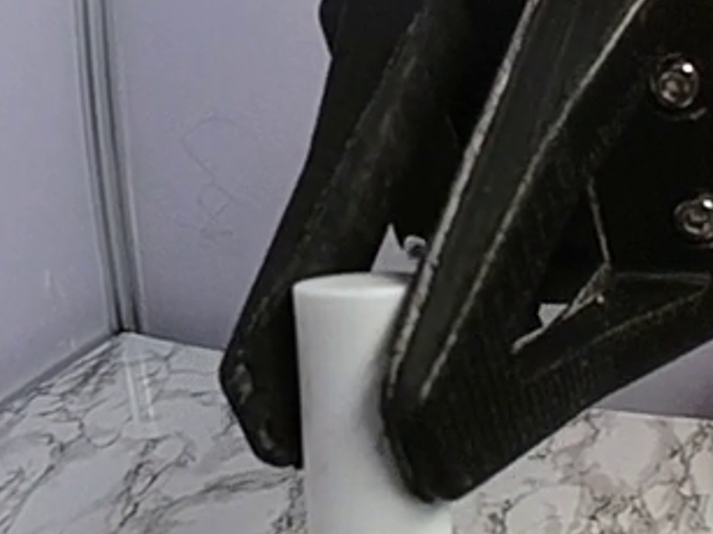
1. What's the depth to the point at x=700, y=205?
4.4in
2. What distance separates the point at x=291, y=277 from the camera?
3.7in
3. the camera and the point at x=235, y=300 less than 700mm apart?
no
